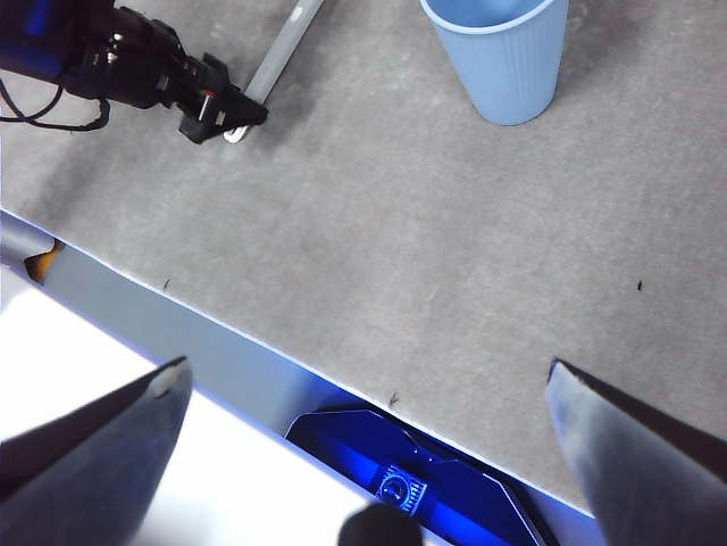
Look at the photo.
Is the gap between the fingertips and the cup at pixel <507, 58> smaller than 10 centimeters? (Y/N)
N
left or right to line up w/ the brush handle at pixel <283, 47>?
Left
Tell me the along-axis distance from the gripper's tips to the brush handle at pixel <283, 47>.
37.1 centimeters
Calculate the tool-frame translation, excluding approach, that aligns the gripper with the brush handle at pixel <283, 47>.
Left by 7.6 centimeters, up by 9.2 centimeters
